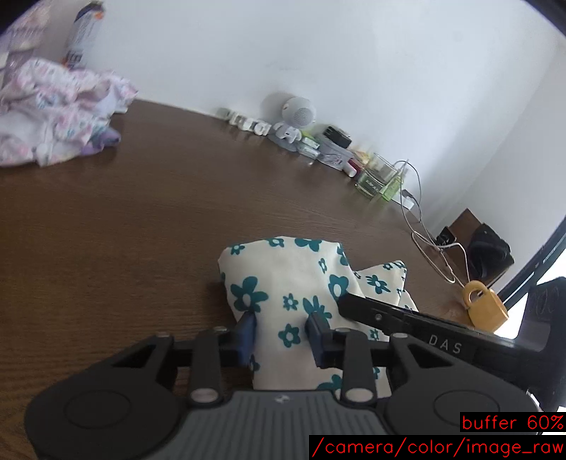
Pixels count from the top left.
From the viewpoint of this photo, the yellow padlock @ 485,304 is 46.4 cm away.
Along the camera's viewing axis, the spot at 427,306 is 39.7 cm out.
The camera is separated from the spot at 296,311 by 16.2 cm.
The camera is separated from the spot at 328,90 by 59.5 cm.
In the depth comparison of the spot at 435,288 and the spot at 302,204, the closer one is the spot at 302,204.
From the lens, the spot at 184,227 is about 23.5 cm away.
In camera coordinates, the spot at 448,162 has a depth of 102.1 cm.
